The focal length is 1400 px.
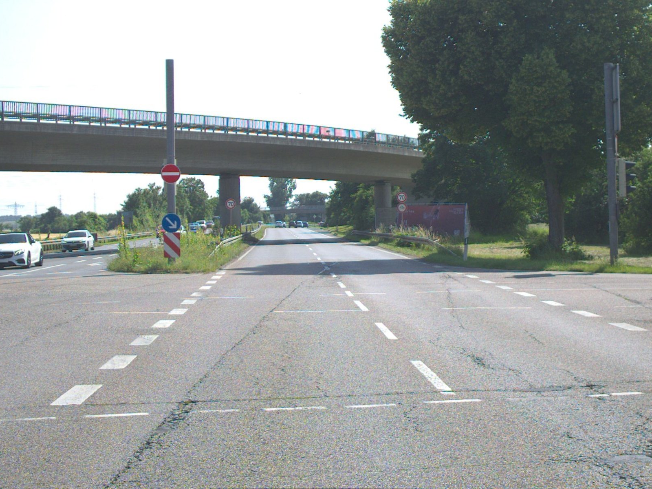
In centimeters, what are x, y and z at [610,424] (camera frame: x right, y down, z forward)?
(214, 134, 1051)

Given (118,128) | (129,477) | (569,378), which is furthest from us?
(118,128)

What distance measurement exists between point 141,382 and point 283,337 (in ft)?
17.9

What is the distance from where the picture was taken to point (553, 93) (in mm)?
48922

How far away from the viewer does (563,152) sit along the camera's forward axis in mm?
54642

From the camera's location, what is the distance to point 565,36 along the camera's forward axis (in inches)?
2032

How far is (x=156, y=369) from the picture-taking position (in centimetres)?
1449

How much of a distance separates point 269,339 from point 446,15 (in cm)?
3524

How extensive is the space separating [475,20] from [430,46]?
194 cm

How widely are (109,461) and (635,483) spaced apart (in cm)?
327

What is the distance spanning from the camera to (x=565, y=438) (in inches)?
390

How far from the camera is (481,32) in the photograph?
50.8m

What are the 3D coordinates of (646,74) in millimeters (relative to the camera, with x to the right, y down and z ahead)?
(11419, -6010, 49828)

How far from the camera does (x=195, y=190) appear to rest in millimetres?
42550

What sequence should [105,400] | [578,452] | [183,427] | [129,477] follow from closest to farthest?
[129,477], [578,452], [183,427], [105,400]

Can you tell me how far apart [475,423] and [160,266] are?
105 ft

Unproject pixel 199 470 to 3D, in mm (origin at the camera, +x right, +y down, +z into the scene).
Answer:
(-769, 1372, 8517)

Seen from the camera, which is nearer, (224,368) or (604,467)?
(604,467)

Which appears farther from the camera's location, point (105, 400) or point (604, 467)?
point (105, 400)

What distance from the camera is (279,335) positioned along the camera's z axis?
19.0m

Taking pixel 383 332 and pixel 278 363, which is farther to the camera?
pixel 383 332

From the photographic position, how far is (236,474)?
842 cm

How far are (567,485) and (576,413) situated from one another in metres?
3.14
